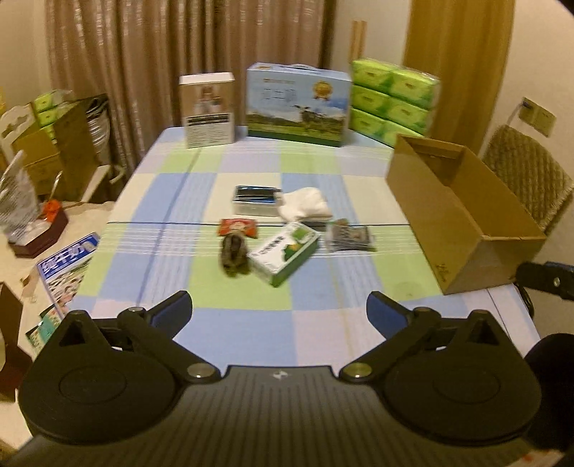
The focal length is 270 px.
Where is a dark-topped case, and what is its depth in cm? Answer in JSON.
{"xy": [255, 199], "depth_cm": 47.1}
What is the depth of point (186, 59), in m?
1.201
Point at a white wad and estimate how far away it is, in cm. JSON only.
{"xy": [305, 205], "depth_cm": 45.4}
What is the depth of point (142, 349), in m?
0.068
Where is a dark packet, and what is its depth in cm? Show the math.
Pixel: (350, 237)
Edge pixels: (324, 235), (371, 234)
Size in the image = sqrt((371 - 324)^2 + (235 - 234)^2) = 47 px
True size ≈ 8.2 cm
Depth = focal length * true size / size in the image = 270 * 8.2 / 47 = 47.1 cm
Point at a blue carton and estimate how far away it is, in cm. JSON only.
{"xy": [298, 104], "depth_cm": 65.2}
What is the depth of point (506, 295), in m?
0.362
